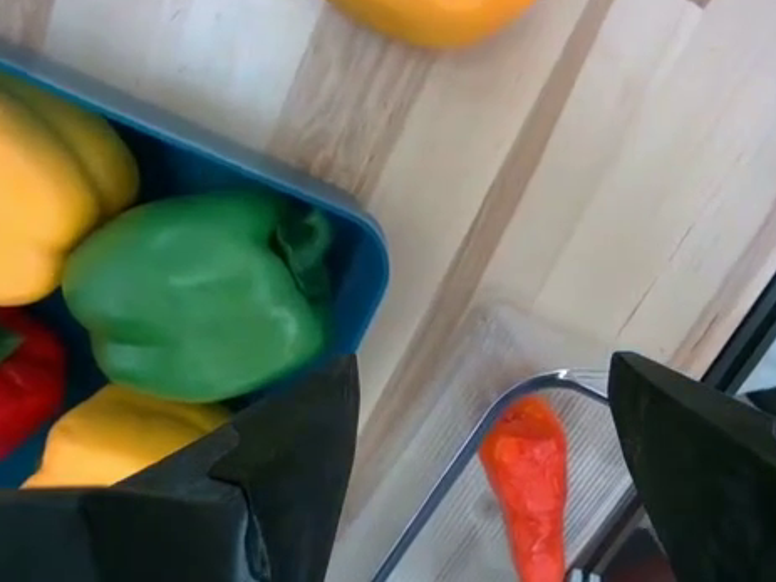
Pointing the fingers straight at the blue tray located at (173, 138) calls for a shift of 9 cm to the left and 4 cm up.
Measured against the claw, the carrot located at (523, 446) lies right.
In the photo, the yellow bell pepper located at (124, 428) is found to the left of the gripper.
To point straight at the carrot located at (523, 446), the robot's hand shifts in its camera picture down.
The blue tray located at (173, 138) appears at a camera distance of 16 cm.
